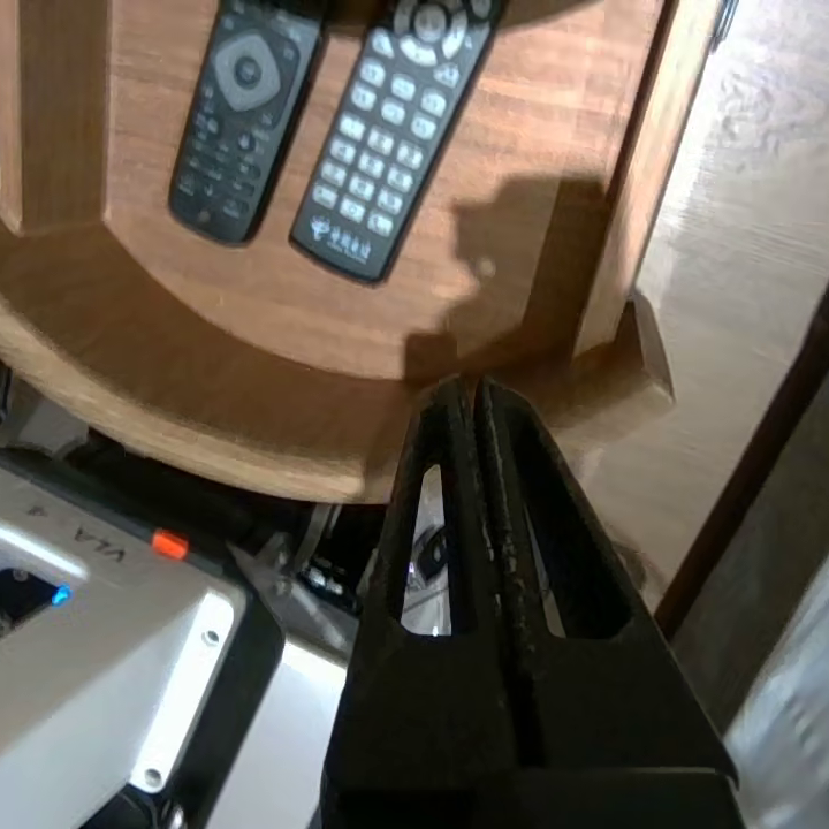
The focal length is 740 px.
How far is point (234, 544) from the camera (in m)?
0.456
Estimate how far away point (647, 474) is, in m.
0.827
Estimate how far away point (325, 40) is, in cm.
32.3
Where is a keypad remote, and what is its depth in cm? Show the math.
Position in the image: (421, 59)
Opposite edges: (342, 100), (442, 145)
Size in the image = √((442 − 342)² + (145 − 100)²) = 110 px
Actual size ≈ 4.9 cm
Depth = focal length × actual size ÷ size in the image = 740 × 4.9 ÷ 110 = 33.0 cm
